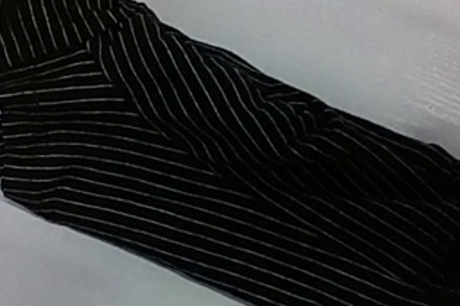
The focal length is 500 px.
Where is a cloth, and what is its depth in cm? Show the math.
Location: (145, 139)
Opposite edges: (219, 289), (308, 94)
Apparent span = sqrt((308 - 219)^2 + (289 - 94)^2) = 214 px
True span ≈ 8.7 cm
Depth = focal length * true span / apparent span = 500 * 8.7 / 214 = 20.3 cm
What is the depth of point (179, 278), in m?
0.198
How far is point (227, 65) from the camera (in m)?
0.195
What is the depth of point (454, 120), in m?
0.213
